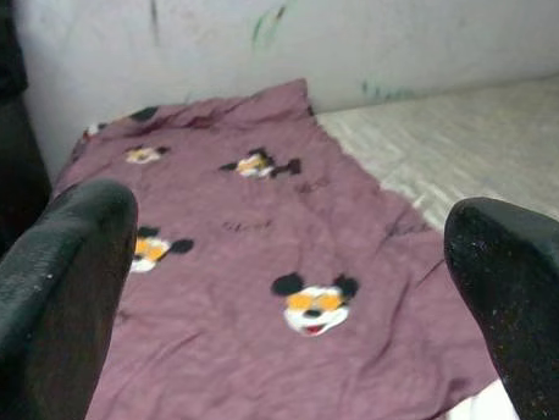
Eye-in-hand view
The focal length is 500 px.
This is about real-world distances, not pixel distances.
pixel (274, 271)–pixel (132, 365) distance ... 0.243 m.
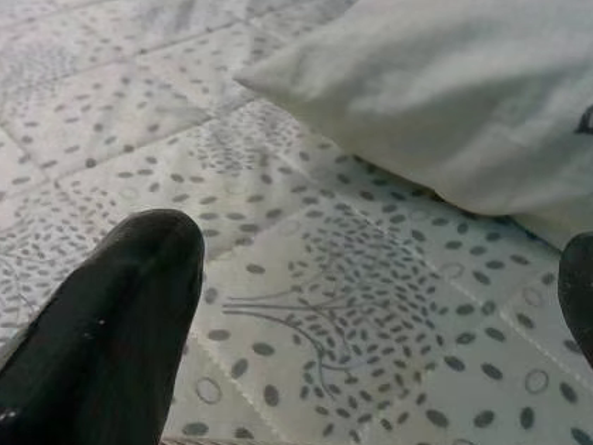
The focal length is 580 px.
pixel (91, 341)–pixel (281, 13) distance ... 0.432 m.
